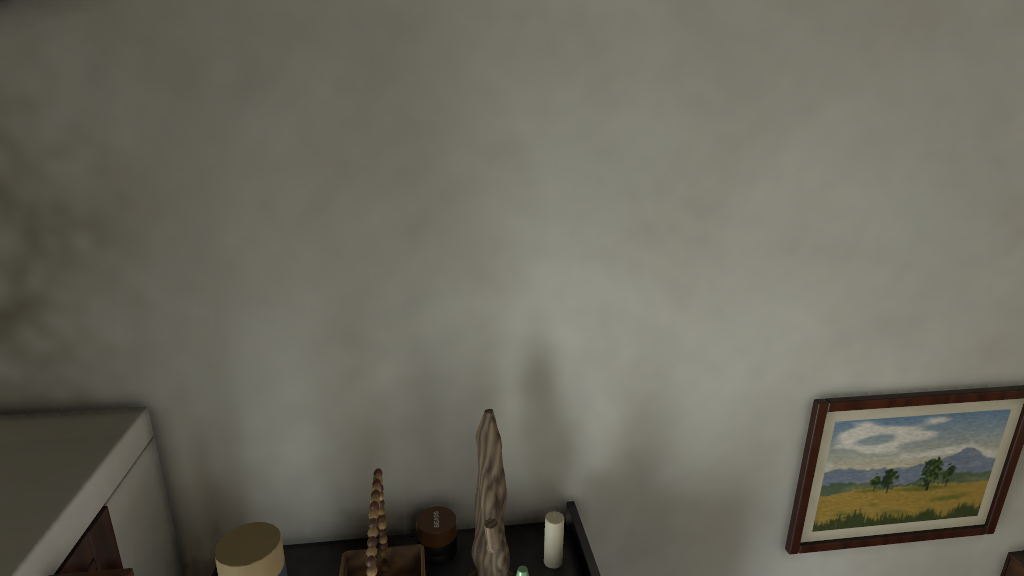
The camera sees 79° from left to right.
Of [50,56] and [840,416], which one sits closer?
[50,56]

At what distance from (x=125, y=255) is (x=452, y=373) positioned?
23.88 inches

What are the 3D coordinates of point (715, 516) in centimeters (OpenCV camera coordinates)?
(46.9, 52.6, 143.8)

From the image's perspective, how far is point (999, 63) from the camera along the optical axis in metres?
1.17

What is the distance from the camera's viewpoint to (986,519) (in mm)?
1547

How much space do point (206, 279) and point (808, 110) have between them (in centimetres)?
112.4

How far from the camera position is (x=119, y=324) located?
110.0 cm

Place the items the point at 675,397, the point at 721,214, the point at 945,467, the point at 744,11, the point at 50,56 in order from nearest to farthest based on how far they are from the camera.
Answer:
the point at 50,56
the point at 744,11
the point at 721,214
the point at 675,397
the point at 945,467

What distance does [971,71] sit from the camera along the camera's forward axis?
1162mm

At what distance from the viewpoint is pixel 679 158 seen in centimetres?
114.0

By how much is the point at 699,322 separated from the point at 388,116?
2.358 ft

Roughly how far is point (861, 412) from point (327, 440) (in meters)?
1.15

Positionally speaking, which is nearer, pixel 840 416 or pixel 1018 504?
pixel 840 416

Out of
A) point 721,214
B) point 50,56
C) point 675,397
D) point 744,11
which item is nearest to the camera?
point 50,56

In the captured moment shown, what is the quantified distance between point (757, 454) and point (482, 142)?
0.92 m

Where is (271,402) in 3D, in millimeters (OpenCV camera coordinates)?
(-458, 218, 1189)

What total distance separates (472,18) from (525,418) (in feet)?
2.49

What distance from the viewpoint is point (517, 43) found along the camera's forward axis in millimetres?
1036

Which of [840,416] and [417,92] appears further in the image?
[840,416]

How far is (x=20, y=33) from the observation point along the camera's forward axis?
0.93 metres

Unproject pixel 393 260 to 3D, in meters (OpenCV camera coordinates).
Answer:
(-0.214, -0.050, 1.130)

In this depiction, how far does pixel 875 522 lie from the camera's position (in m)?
1.50

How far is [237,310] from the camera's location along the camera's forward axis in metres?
1.12
